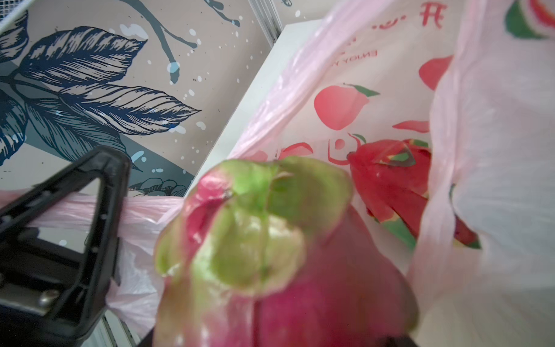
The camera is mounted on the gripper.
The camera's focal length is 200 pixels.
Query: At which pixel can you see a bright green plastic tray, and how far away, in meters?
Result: I don't see any bright green plastic tray in this image.
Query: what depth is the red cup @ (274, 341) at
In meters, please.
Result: This photo doesn't show any red cup.
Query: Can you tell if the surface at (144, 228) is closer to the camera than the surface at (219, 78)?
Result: yes
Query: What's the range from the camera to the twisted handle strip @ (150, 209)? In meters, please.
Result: Approximately 0.117m.
